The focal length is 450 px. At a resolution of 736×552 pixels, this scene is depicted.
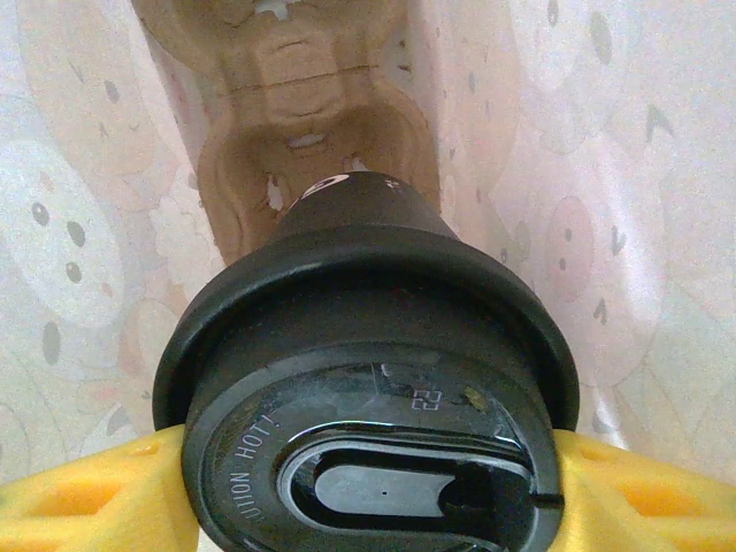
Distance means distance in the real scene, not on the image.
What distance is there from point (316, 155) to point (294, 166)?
1.1 cm

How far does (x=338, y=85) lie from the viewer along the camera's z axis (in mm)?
196

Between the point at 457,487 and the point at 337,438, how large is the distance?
0.075 ft

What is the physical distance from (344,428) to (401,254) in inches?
1.21

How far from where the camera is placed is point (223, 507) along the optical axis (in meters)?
0.082

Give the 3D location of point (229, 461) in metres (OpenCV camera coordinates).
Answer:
(-0.024, 0.031, 0.077)

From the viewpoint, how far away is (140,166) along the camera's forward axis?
153 mm

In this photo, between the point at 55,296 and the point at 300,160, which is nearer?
the point at 55,296

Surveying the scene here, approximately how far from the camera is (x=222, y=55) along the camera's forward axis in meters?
0.184

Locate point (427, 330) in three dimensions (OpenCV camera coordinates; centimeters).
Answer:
(0.9, 0.8, 7.0)

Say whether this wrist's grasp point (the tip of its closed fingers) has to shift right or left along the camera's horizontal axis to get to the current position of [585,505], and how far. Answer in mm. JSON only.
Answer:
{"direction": "right", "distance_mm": 34}

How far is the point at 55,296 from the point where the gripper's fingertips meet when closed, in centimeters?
8.4

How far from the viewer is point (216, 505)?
0.081 meters

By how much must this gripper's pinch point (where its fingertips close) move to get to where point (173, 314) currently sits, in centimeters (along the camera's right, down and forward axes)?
(-6.9, -2.4, 6.5)

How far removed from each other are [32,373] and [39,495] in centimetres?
4.2

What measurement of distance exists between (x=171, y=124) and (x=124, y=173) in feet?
0.148

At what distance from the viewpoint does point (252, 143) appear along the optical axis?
0.665 feet

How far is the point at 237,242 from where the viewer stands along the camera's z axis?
20.5cm

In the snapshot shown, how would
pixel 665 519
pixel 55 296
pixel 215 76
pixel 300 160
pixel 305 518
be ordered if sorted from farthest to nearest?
pixel 300 160
pixel 215 76
pixel 55 296
pixel 305 518
pixel 665 519

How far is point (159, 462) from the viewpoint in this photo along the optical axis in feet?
0.248

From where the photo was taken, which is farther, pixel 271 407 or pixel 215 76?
pixel 215 76

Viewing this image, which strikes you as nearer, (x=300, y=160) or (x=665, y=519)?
(x=665, y=519)

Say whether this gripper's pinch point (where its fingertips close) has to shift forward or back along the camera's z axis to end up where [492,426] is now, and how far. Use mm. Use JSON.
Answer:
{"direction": "back", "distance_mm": 19}

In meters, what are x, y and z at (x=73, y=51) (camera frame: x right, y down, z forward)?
(-0.082, -0.064, 0.125)

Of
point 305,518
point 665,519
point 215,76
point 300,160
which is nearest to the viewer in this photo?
point 665,519

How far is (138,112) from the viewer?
156 mm

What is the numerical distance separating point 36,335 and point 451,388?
0.306 ft
